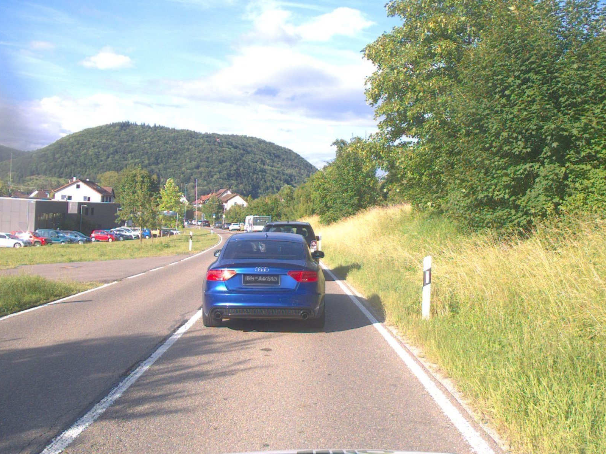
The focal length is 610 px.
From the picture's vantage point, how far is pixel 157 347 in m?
7.65

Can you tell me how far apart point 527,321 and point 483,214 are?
366 inches

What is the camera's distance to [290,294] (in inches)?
325

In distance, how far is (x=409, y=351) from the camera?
24.8 ft

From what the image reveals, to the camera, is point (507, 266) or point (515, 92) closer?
point (507, 266)

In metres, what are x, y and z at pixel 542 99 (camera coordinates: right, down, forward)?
(6.38, -3.23, 16.17)

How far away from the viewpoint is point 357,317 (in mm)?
10212

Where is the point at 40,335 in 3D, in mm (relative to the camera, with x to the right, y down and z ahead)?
(-3506, 1388, 8244)

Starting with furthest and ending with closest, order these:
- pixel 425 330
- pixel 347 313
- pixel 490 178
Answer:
pixel 490 178 > pixel 347 313 > pixel 425 330

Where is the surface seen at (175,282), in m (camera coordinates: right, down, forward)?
(-3.34, 1.39, 16.07)

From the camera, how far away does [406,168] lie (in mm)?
27823

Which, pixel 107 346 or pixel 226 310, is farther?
pixel 226 310

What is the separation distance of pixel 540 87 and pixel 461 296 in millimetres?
8400

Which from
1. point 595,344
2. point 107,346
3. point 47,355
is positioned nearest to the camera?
point 595,344

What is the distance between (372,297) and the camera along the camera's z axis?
41.8 ft

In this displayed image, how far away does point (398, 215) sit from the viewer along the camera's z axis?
134ft

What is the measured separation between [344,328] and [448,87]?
15049mm

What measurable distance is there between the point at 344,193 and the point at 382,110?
3164cm

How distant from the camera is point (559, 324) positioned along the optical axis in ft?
26.4

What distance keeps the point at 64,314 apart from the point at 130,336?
96.7 inches

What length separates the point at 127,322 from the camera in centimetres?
941

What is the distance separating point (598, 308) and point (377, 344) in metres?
2.66

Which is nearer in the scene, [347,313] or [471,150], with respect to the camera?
[347,313]
